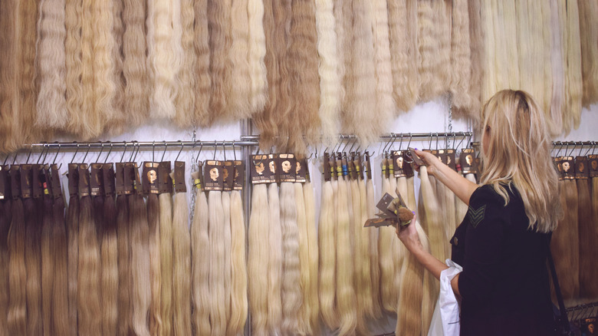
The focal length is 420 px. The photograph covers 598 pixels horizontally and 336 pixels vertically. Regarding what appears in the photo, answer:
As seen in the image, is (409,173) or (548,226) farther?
(409,173)

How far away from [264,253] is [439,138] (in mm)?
1416

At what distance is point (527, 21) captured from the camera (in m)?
2.93

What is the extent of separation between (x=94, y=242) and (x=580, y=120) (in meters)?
3.41

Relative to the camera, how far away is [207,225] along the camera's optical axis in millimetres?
2312

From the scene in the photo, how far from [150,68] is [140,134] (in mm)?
377

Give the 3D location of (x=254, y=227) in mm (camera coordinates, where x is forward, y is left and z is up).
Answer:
(2383, 251, -333)

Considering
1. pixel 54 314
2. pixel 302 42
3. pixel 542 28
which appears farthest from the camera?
pixel 542 28

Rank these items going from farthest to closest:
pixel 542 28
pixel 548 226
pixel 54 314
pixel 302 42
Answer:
pixel 542 28 → pixel 302 42 → pixel 54 314 → pixel 548 226

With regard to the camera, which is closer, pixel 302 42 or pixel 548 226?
pixel 548 226

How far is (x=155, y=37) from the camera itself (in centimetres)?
228

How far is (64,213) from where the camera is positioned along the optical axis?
2170 millimetres

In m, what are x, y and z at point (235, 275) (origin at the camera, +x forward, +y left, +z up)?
(2.32, 0.35, -0.58)

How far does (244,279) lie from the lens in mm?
2328

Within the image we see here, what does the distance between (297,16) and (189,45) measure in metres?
0.64

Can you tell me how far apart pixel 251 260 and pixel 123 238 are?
2.22 feet

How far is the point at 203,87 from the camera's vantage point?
2.35 meters

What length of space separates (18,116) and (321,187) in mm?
1650

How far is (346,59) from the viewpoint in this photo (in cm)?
258

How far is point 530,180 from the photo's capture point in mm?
1664

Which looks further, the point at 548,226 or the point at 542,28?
the point at 542,28

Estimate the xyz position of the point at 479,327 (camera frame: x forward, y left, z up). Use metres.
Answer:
(1.75, -0.74, -0.66)

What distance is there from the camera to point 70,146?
7.26ft
